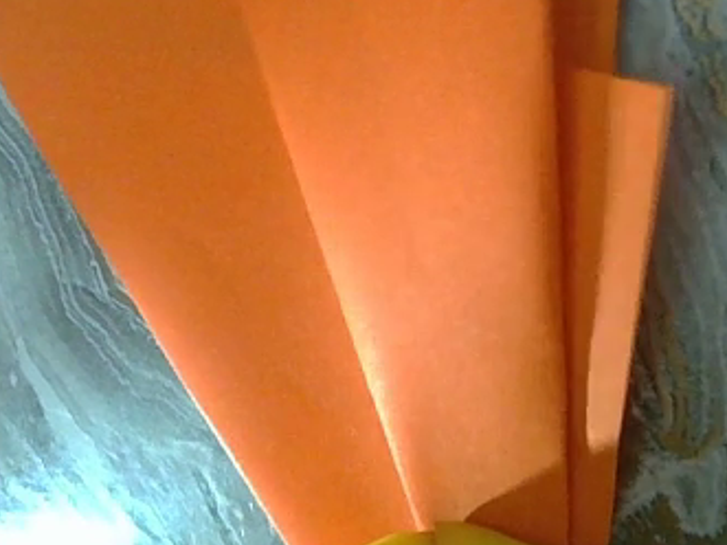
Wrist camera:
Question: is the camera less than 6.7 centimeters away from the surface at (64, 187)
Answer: nope

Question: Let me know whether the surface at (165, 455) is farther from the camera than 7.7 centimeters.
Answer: yep

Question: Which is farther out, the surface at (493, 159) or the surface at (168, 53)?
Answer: surface at (168, 53)

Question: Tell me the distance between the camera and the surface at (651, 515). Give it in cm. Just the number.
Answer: 7.9

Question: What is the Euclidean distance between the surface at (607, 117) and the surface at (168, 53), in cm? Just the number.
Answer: 5.4

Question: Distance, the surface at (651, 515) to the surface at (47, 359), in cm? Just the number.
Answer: 9.8

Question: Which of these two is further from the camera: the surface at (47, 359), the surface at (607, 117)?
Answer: surface at (47, 359)

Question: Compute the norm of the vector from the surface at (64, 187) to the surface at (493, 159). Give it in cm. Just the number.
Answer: 6.8

